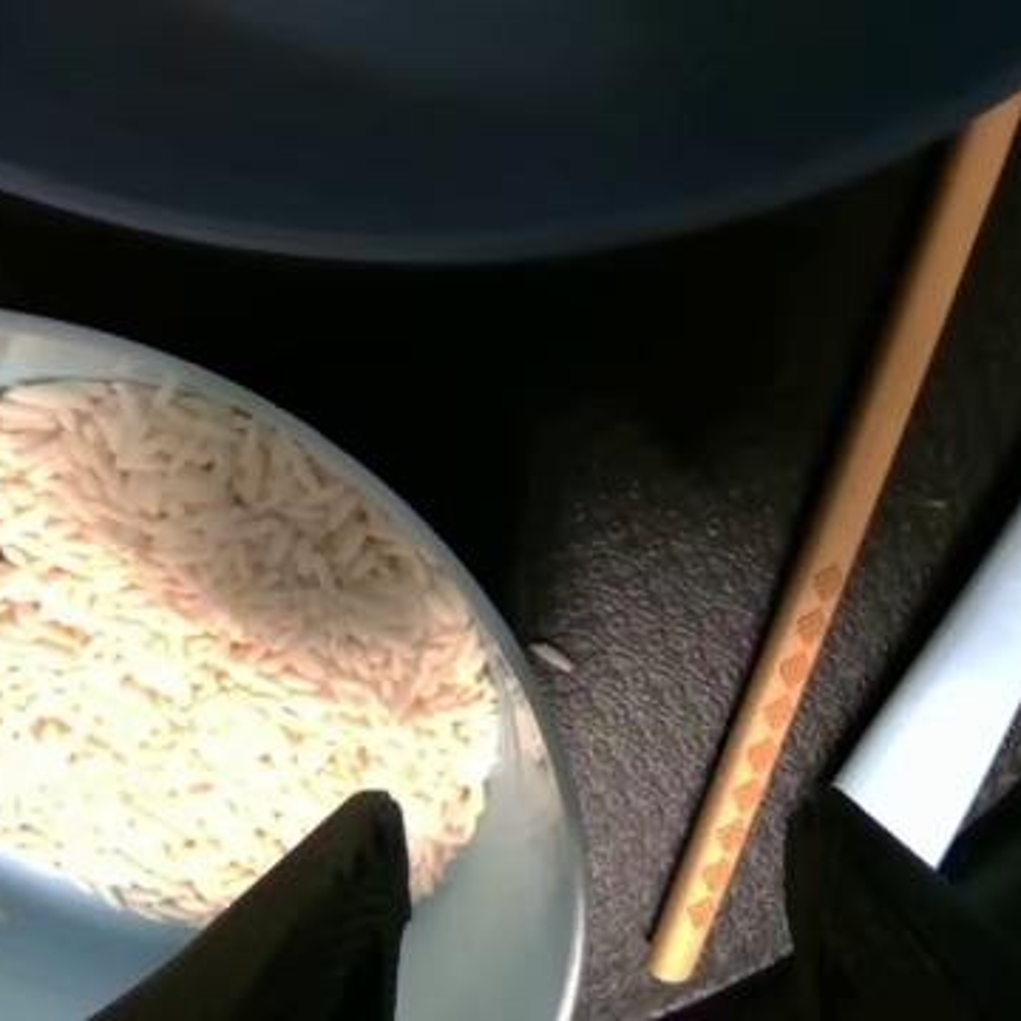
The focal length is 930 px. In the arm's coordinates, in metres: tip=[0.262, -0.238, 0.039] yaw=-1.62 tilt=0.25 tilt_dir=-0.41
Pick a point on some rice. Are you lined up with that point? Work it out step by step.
Rice: at (109, 625)
Spot straight below the gripper: (566, 674)
Offset right in the picture ≈ -0.061 m
Offset up in the picture ≈ 0.012 m
Picture right, in the arm's axes = (cos(yaw), sin(yaw)) = (cos(-1.62), sin(-1.62)) = (-0.049, -0.999)
Picture up, in the arm's axes = (-sin(yaw), cos(yaw)) = (0.999, -0.049)
Move = offset right · picture right + offset up · picture up = -0.061 · (-0.049, -0.999) + 0.012 · (0.999, -0.049) = (0.015, 0.060) m
Target = tip + move = (0.262, -0.238) + (0.015, 0.060) = (0.277, -0.178) m
Distance to move = √(0.015² + 0.060²) = 0.062 m
Lined up (within 0.02 m)? 0.062 ≥ 0.02, so no
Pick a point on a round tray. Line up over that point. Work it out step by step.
Round tray: at (650, 511)
Spot straight below the gripper: (566, 674)
Offset right in the picture ≈ 0.013 m
Offset up in the picture ≈ 0.025 m
Picture right, in the arm's axes = (cos(yaw), sin(yaw)) = (cos(-1.62), sin(-1.62)) = (-0.049, -0.999)
Picture up, in the arm's axes = (-sin(yaw), cos(yaw)) = (0.999, -0.049)
Move = offset right · picture right + offset up · picture up = 0.013 · (-0.049, -0.999) + 0.025 · (0.999, -0.049) = (0.024, -0.014) m
Target = tip + move = (0.262, -0.238) + (0.024, -0.014) = (0.286, -0.252) m
Distance to move = √(0.024² + (-0.014)²) = 0.028 m
Lined up before the move (within 0.02 m)? 0.028 ≥ 0.02, so no
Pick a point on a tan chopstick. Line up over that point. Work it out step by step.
Tan chopstick: at (838, 568)
Spot straight below the gripper: (566, 674)
Offset right in the picture ≈ 0.039 m
Offset up in the picture ≈ 0.017 m
Picture right, in the arm's axes = (cos(yaw), sin(yaw)) = (cos(-1.62), sin(-1.62)) = (-0.049, -0.999)
Picture up, in the arm's axes = (-sin(yaw), cos(yaw)) = (0.999, -0.049)
Move = offset right · picture right + offset up · picture up = 0.039 · (-0.049, -0.999) + 0.017 · (0.999, -0.049) = (0.015, -0.040) m
Target = tip + move = (0.262, -0.238) + (0.015, -0.040) = (0.277, -0.278) m
Distance to move = √(0.015² + (-0.040)²) = 0.043 m
Lined up before the move (within 0.02 m)? 0.043 ≥ 0.02, so no
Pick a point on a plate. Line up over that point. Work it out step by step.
Plate: at (395, 114)
Spot straight below the gripper: (566, 674)
Offset right in the picture ≈ -0.021 m
Offset up in the picture ≈ 0.075 m
Picture right, in the arm's axes = (cos(yaw), sin(yaw)) = (cos(-1.62), sin(-1.62)) = (-0.049, -0.999)
Picture up, in the arm's axes = (-sin(yaw), cos(yaw)) = (0.999, -0.049)
Move = offset right · picture right + offset up · picture up = -0.021 · (-0.049, -0.999) + 0.075 · (0.999, -0.049) = (0.076, 0.017) m
Target = tip + move = (0.262, -0.238) + (0.076, 0.017) = (0.338, -0.221) m
Distance to move = √(0.076² + 0.017²) = 0.078 m
Lined up before the move (within 0.02 m)? 0.078 ≥ 0.02, so no
